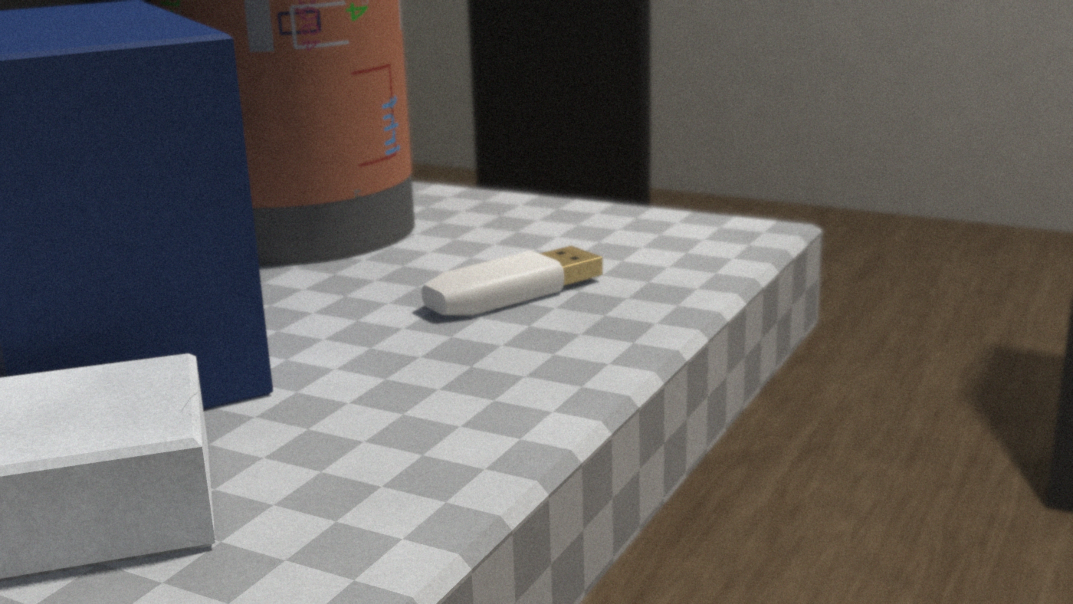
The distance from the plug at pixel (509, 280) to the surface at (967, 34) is 118.5 in.
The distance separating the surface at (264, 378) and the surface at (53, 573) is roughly 2.4 in.
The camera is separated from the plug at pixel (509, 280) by 10.5 in.
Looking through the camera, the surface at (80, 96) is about 7.7 in away.
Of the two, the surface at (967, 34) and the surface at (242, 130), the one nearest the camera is the surface at (242, 130).
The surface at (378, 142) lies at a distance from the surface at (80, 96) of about 4.4 in.
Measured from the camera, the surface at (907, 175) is 125.4 in away.
